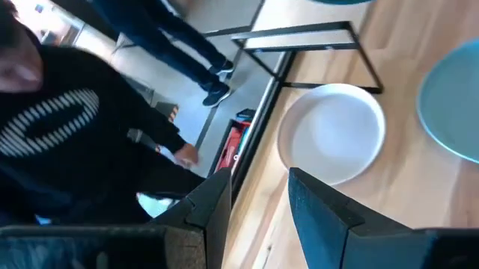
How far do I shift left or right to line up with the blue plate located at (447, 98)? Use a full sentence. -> Taken left-right from the claw, the blue plate located at (447, 98) is located 27.6 cm right.
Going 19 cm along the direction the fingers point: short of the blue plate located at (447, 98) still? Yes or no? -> Yes
